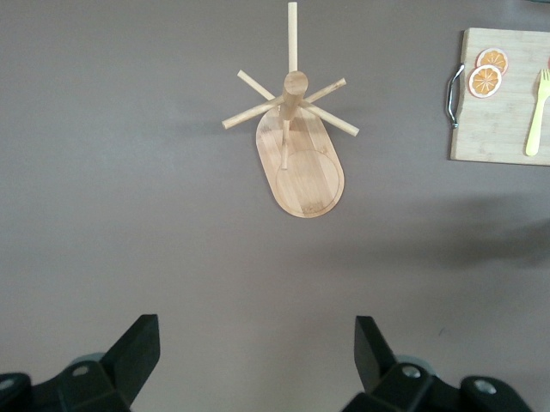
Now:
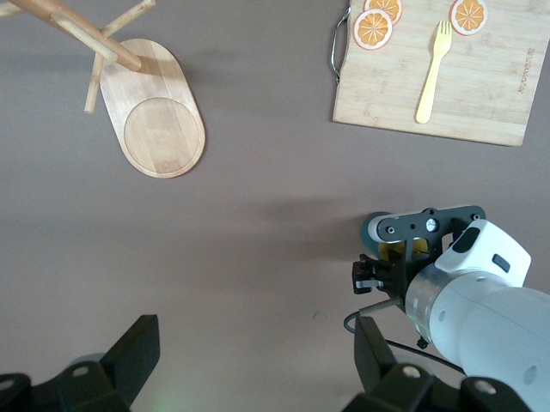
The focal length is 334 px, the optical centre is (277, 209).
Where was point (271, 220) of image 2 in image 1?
[399, 248]
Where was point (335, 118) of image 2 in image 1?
[454, 157]
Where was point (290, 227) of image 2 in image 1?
[416, 254]
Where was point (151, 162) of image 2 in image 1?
[298, 205]
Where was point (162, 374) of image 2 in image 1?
[303, 397]
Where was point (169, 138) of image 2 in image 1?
[314, 183]
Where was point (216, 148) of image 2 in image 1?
[352, 188]
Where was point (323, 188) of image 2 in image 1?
[444, 217]
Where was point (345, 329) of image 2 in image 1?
[468, 344]
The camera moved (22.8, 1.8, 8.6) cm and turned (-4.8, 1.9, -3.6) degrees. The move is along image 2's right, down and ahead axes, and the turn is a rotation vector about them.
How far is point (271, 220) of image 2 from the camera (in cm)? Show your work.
Match in image 1: (399, 248)
Lens distortion: small
Corrected for the turn = (399, 248) rotated by (4.8, -1.9, 3.6) degrees = (384, 227)
Disparity in x = 384 − 271 = 113 px
Pixels from centre = 384 − 277 = 107 px
Depth = (focal length × move right − pixels from centre × move ahead) ÷ disparity = (334 × 22.8 − 107 × 8.6) ÷ 113 = (7615.2 − 920.2) ÷ 113 = 6695 ÷ 113 = 59.2 cm
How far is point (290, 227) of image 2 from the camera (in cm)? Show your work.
Match in image 1: (416, 254)
Lens distortion: small
Corrected for the turn = (416, 254) rotated by (4.8, -1.9, 3.6) degrees = (400, 233)
Disparity in x = 400 − 290 = 110 px
Pixels from centre = 400 − 277 = 123 px
Depth = (focal length × move right − pixels from centre × move ahead) ÷ disparity = (334 × 22.8 − 123 × 8.6) ÷ 110 = (7615.2 − 1057.8) ÷ 110 = 6557.4 ÷ 110 = 59.6 cm
